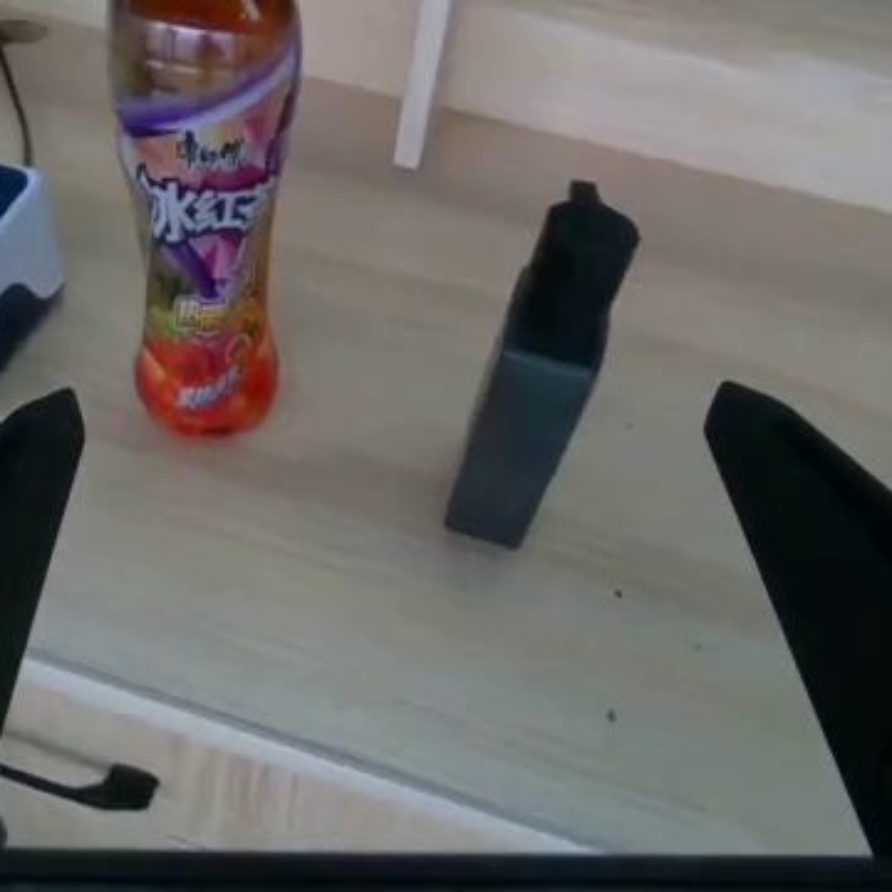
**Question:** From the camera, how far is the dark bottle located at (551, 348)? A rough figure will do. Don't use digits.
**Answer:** twenty-six centimetres

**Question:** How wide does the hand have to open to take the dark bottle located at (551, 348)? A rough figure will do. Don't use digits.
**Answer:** three centimetres

